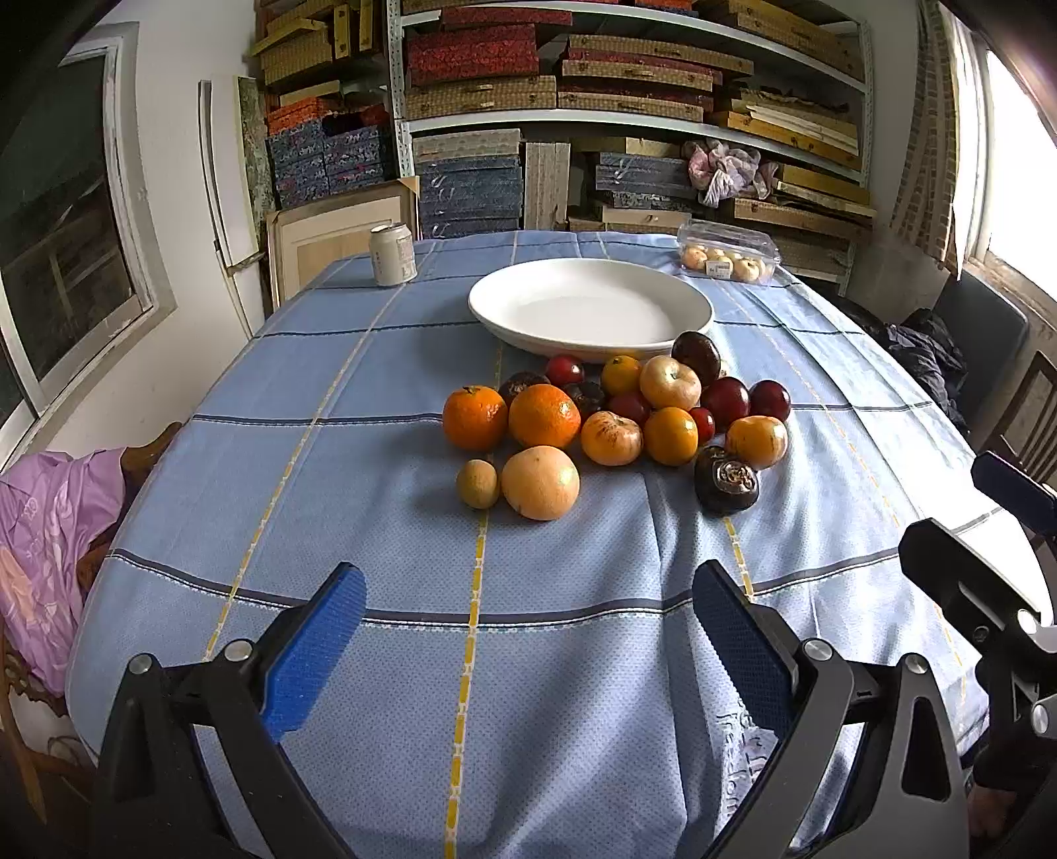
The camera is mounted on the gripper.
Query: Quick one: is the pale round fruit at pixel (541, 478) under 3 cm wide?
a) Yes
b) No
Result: b)
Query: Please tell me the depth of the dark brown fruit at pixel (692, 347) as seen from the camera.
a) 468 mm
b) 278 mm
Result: b)
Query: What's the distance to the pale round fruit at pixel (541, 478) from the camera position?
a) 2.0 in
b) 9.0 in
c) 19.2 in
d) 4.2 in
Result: b)
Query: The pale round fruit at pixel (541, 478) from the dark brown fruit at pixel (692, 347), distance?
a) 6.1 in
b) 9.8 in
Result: a)
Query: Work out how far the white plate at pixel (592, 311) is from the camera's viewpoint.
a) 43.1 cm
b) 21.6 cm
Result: a)
